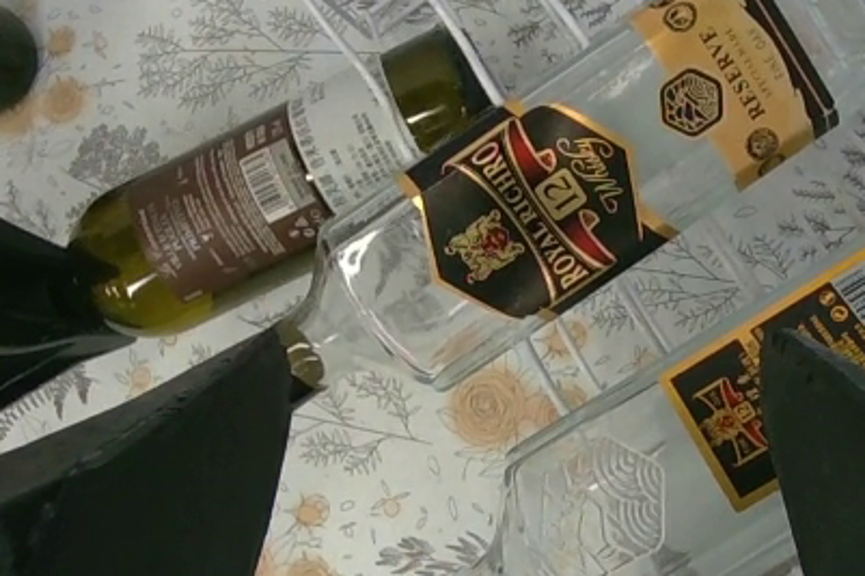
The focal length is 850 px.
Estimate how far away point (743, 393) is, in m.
0.237
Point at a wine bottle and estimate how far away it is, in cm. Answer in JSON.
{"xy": [216, 225], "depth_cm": 35.6}
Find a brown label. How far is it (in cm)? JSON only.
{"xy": [745, 89], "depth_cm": 24.6}
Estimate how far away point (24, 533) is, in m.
0.072
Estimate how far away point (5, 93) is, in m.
0.523
